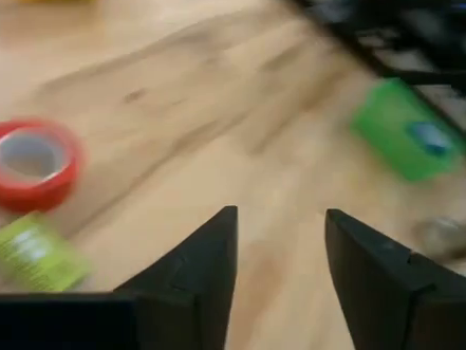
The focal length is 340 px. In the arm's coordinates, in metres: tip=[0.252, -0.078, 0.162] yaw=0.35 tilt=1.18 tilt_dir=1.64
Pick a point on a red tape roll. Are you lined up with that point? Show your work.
Red tape roll: pixel (26, 163)
Where the gripper would land if it went straight down: below the picture
Error right in the picture ≈ -0.095 m
Error up in the picture ≈ 0.105 m
Picture right, in the arm's axes = (cos(yaw), sin(yaw)) = (cos(0.35), sin(0.35)) = (0.939, 0.343)
Picture up, in the arm's axes = (-sin(yaw), cos(yaw)) = (-0.343, 0.939)
Move = error right × picture right + error up × picture up = -0.095 × (0.939, 0.343) + 0.105 × (-0.343, 0.939) = (-0.125, 0.066) m
Goal = tip + move = (0.252, -0.078) + (-0.125, 0.066) = (0.127, -0.012) m
Distance to move = √((-0.125)² + 0.066²) = 0.141 m
Lined up (within 0.02 m)? 0.141 ≥ 0.02, so no
